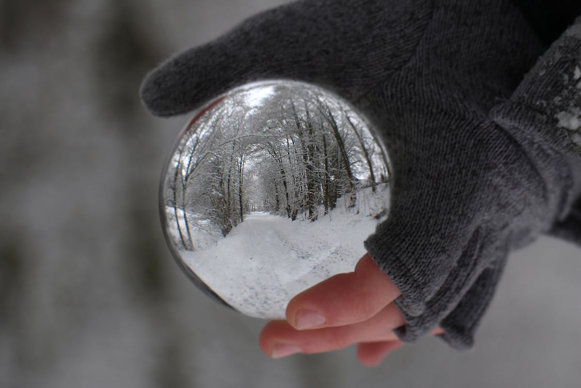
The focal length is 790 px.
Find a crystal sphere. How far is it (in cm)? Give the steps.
Location: (273, 193)
Edges: (191, 279), (353, 108)
Size in pixels = sqrt((353 - 191)^2 + (279 - 108)^2) = 236 px
Actual size ≈ 8.0 cm
Depth = focal length * actual size / size in pixels = 790 * 8.0 / 236 = 26.8 cm
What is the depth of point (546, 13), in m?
0.344
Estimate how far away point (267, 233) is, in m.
0.262
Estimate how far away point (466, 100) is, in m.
0.312
